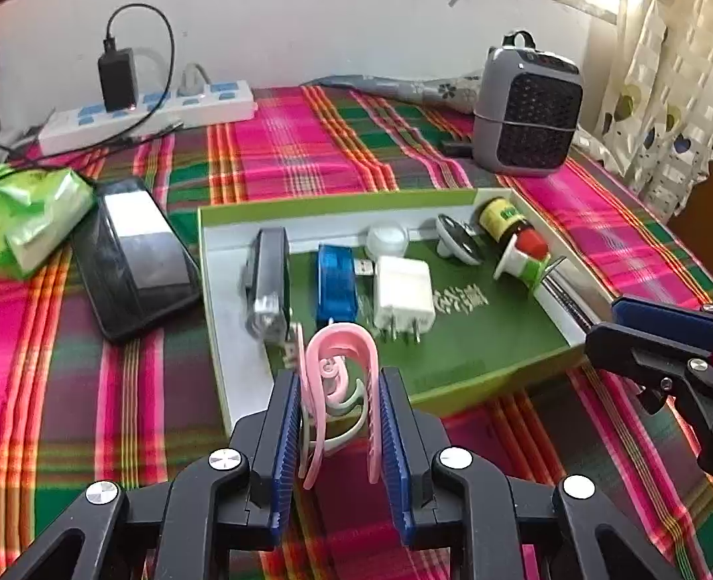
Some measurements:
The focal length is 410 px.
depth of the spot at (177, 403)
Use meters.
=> about 0.188 m
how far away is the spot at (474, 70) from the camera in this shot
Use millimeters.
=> about 573 mm
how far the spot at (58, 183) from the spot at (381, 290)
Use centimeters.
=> about 23.8 cm
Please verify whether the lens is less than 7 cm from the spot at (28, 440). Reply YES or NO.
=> NO
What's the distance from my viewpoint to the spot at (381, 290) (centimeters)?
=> about 22.6 cm
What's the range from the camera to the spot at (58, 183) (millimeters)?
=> about 228 mm
